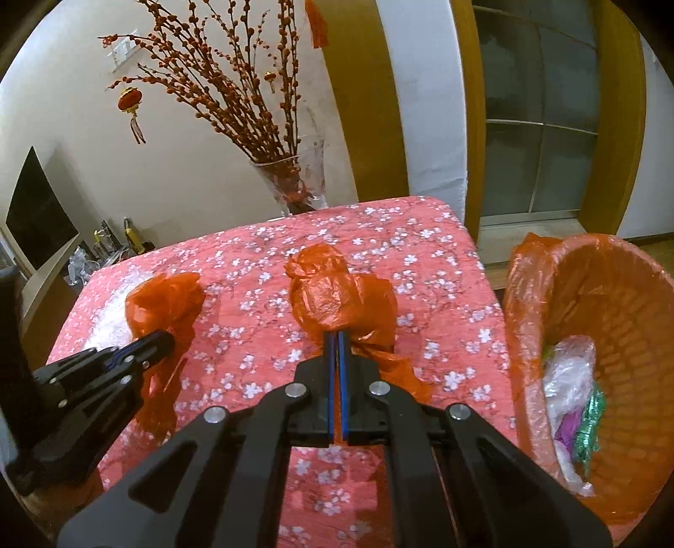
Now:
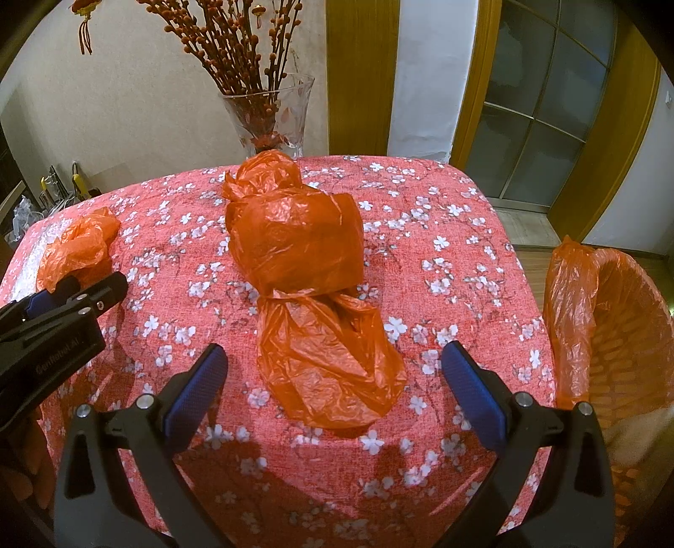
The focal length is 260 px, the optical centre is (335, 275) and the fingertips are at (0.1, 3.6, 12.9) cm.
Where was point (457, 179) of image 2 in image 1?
[434, 208]
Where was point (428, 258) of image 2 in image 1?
[398, 271]
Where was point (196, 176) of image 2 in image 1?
[241, 231]
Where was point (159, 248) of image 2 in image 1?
[218, 283]
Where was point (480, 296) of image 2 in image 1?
[437, 292]
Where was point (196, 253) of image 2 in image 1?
[245, 283]
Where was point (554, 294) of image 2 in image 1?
[509, 284]
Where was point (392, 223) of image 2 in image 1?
[375, 250]
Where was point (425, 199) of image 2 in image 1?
[402, 229]
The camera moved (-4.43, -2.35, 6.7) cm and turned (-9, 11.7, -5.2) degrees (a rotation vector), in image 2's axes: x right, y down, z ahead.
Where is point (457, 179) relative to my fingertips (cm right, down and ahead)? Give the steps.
Same point in image 1: (434, 208)
Lens distortion: too large to triangulate
Depth: about 19.6 cm
Right of the camera: about 10.6 cm
Down from the camera: about -8.3 cm
From the fingertips = (right, down, depth) - fingertips = (10.6, -8.3, 19.6) - (0.1, 3.6, 12.9) = (10.5, -11.9, 6.7) cm
Would the fingertips close on that exact spot? no
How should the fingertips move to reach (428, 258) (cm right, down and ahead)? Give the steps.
Same point in image 1: (398, 271)
Lens distortion: small
Corrected for the turn = (398, 271) rotated by (9, -11.7, 5.2) degrees = (346, 234)
Disparity in x = 346 - 428 = -82 px
Pixels from centre = 346 - 335 = 11 px
Depth = (focal length * move right - pixels from centre * move ahead) / disparity = (260 * (-4.43) - 11 * 6.7) / (-82) = (-1151.8 - 73.7) / (-82) = -1225.5 / (-82) = 14.9 cm
Right of the camera: about 5.6 cm
Down from the camera: about -1.0 cm
From the fingertips = (right, down, depth) - fingertips = (5.6, -1.0, 14.9) - (0.1, 3.6, 12.9) = (5.5, -4.6, 2.0) cm
Would the fingertips close on that exact spot? no
